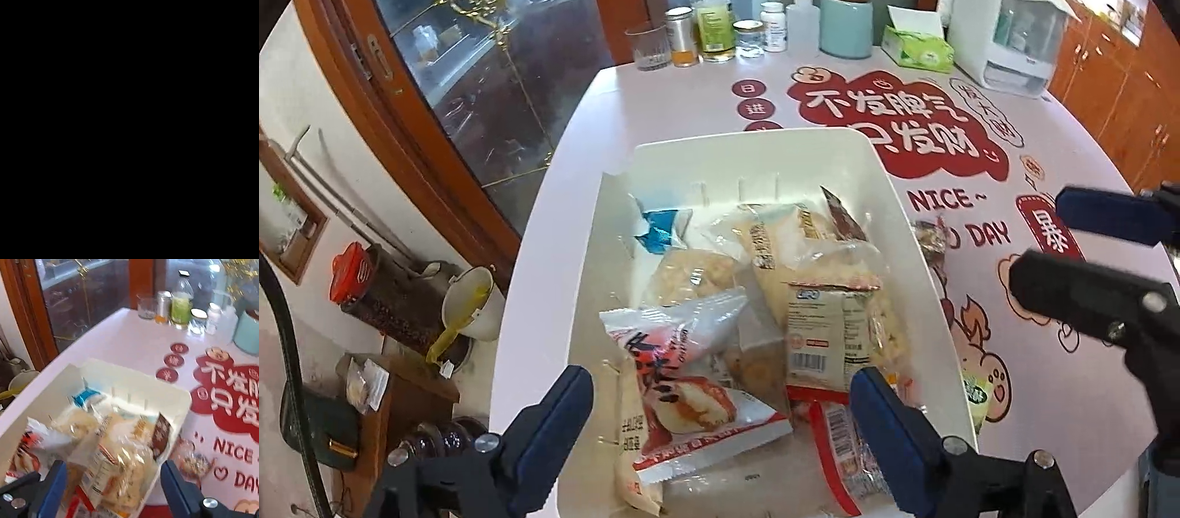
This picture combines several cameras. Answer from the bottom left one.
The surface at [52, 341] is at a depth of 47 inches.
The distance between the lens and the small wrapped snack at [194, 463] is 12 inches.
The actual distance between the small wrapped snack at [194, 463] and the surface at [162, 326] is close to 20 inches.
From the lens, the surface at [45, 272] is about 33 inches away.
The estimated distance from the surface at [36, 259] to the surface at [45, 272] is 4 inches.
